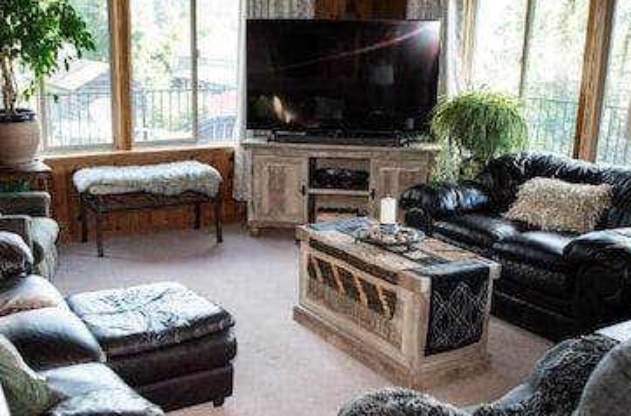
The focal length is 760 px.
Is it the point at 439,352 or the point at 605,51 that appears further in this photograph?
the point at 605,51

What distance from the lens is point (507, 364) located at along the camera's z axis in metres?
3.84

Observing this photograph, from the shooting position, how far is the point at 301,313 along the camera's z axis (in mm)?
4246

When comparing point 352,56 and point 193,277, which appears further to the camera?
point 352,56

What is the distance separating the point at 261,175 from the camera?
6.02 meters

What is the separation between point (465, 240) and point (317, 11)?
294 centimetres

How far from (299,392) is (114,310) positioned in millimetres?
928

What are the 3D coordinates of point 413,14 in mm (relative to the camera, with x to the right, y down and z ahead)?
(779, -1549, 6302)

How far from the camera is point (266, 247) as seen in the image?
19.1ft

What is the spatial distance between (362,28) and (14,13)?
8.39ft

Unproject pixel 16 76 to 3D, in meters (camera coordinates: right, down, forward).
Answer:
(-2.24, -0.99, 5.62)

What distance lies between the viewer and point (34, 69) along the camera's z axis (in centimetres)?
493

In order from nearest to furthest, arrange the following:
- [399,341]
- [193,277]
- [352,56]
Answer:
[399,341] < [193,277] < [352,56]

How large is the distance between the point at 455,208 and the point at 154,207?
2.23 metres

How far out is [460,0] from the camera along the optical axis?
6.13m

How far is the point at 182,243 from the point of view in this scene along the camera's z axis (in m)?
5.84

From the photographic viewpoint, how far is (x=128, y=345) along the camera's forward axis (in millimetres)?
2886

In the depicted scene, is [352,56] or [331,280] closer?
[331,280]

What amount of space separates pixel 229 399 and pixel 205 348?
390 millimetres

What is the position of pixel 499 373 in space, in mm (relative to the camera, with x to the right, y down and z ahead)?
(891, 808, 3737)

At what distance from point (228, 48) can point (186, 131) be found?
79 centimetres

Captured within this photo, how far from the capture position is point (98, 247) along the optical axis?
544cm

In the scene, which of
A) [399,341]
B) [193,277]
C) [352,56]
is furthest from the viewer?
[352,56]
